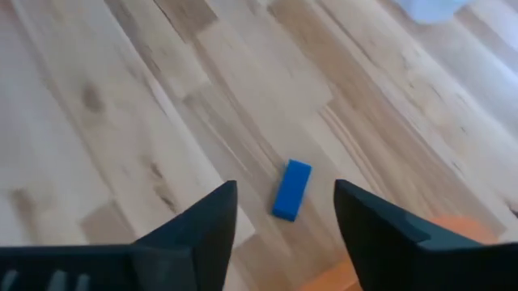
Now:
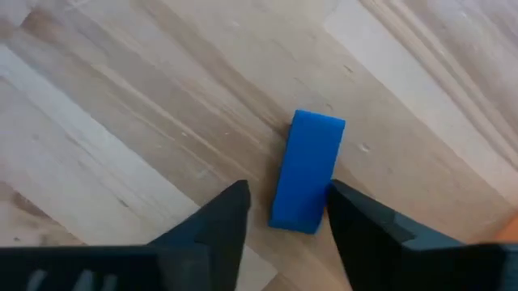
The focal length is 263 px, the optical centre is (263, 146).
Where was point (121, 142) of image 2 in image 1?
[208, 156]
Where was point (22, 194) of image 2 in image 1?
[160, 170]
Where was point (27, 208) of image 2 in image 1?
[160, 176]
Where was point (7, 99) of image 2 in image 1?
[169, 131]
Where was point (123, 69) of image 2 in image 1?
[217, 127]
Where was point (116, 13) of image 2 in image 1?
[221, 106]
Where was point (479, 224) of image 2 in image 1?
hidden
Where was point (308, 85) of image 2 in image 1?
[292, 148]
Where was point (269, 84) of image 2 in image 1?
[275, 144]
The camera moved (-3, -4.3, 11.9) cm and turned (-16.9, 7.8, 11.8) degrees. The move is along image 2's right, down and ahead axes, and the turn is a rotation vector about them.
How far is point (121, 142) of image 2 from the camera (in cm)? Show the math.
Same point in image 1: (208, 156)
Lens distortion: small
Without the rotation = (208, 156) rotated by (16.9, -7.8, -11.8) degrees = (162, 92)
Disparity in y = 92 − 142 = -50 px
Pixels from centre = 92 − 146 = -54 px
Depth = (focal length × move down − pixels from centre × move ahead) / disparity = (263 × (-4.3) − (-54) × 11.9) / (-50) = (-1130.9 − (-642.6)) / (-50) = -488.3 / (-50) = 9.8 cm
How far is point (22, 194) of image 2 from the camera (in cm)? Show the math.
Same point in image 1: (160, 170)
Lens distortion: small
Without the rotation = (160, 170) rotated by (16.9, -7.8, -11.8) degrees = (115, 117)
Disparity in x = 115 − 22 = 93 px
Pixels from centre = 115 − 263 = -148 px
Depth = (focal length × move right − pixels from centre × move ahead) / disparity = (263 × (-3) − (-148) × 11.9) / 93 = (-789 − (-1761.2)) / 93 = 972.2 / 93 = 10.5 cm
